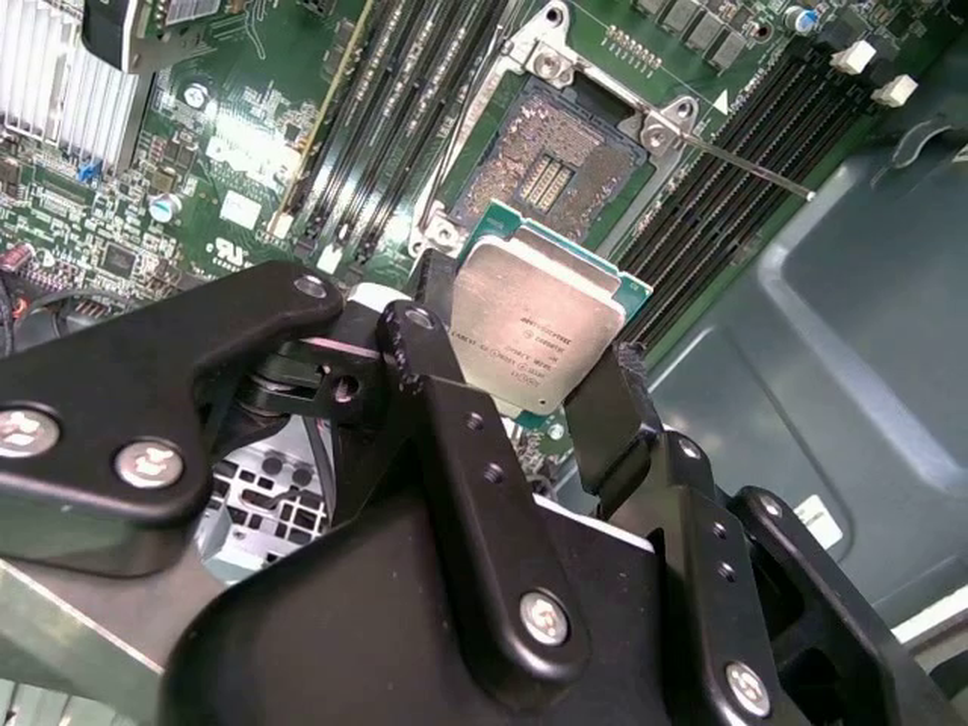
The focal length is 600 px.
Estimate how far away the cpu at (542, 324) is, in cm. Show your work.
True size ~ 4.2 cm
Opposite edges: (456, 274), (599, 357)
Size in the image = sqrt((599 - 456)**2 + (357 - 274)**2) = 165 px
Depth = focal length * true size / size in the image = 600 * 4.2 / 165 = 15.3 cm
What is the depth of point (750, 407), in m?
0.213
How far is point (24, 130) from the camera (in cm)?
20.5
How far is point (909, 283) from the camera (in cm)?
18.2
